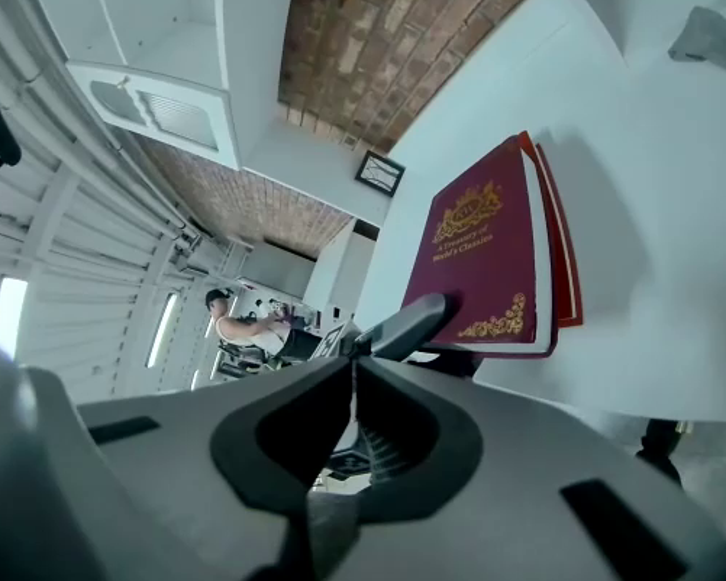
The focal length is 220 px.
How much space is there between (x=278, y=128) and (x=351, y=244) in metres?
0.79

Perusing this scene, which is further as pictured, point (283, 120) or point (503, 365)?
point (283, 120)

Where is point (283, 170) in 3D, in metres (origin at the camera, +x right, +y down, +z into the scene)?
(-0.258, -0.380, 0.609)

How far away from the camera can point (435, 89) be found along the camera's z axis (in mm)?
440

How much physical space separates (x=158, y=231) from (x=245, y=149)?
2.98 m

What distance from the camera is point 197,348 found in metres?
4.24

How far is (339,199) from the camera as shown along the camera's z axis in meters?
0.68

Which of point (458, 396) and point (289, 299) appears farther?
point (289, 299)

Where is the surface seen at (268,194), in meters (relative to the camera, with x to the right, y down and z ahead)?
(-0.675, -0.667, 1.383)

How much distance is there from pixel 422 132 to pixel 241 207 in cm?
184.9

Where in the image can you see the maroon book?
[486,257]

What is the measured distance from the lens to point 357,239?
1318 millimetres

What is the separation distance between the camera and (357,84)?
1.591 feet

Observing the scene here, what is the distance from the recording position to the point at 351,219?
1.43 meters

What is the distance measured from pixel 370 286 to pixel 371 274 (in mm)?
45

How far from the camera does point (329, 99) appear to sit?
0.56 m

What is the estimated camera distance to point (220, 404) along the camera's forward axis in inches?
2.51
